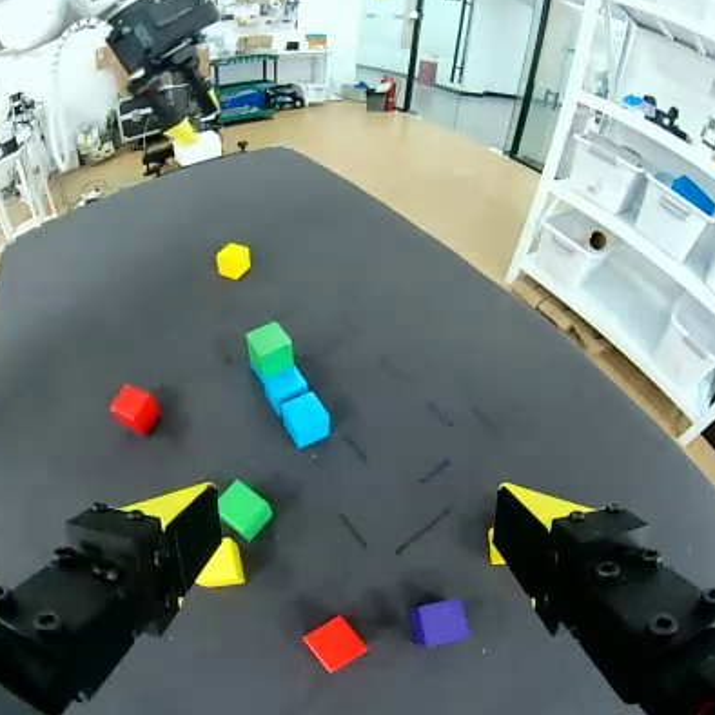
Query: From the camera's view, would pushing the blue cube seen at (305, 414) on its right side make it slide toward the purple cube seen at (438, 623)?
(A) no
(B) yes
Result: A
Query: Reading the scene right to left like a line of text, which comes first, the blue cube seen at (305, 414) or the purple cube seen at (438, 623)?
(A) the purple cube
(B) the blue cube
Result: A
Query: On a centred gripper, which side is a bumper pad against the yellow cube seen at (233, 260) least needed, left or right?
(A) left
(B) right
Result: B
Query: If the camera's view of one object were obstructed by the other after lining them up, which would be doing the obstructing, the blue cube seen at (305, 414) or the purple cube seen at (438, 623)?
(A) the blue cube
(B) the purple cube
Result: B
